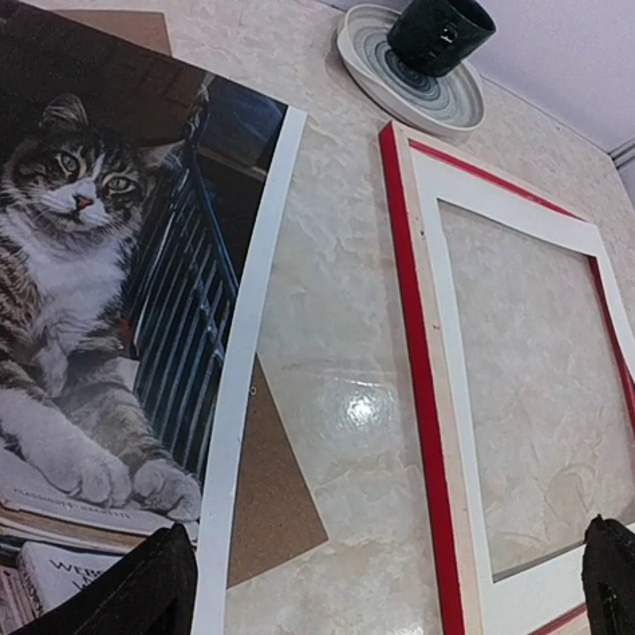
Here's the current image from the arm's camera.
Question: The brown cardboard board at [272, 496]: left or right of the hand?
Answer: Left

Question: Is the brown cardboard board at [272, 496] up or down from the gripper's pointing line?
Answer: Down

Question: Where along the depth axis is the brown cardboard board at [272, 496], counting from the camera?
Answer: 0.229 metres

